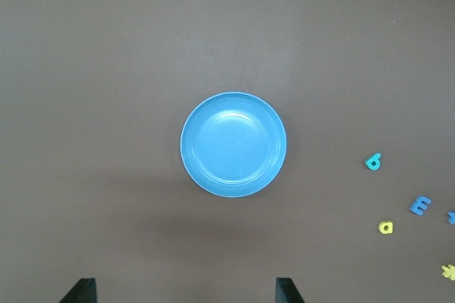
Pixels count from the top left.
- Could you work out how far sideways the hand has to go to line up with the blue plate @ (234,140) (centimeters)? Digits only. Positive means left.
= -6.2
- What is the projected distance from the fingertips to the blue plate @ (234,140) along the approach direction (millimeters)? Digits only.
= 425
